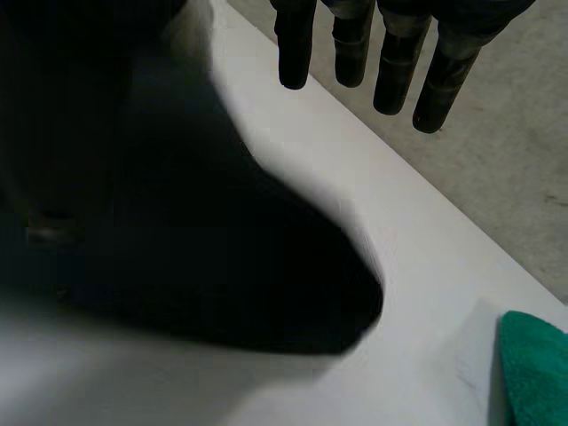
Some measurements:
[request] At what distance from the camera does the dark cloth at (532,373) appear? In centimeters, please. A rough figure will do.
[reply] 27 centimeters.
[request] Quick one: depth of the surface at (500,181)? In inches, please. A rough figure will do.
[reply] 23 inches.
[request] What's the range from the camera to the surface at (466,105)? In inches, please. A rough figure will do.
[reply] 23 inches.
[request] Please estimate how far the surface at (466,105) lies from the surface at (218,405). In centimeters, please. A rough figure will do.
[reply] 59 centimeters.
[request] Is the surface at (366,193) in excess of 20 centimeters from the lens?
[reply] Yes.
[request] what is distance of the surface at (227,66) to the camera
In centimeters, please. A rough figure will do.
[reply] 49 centimeters.
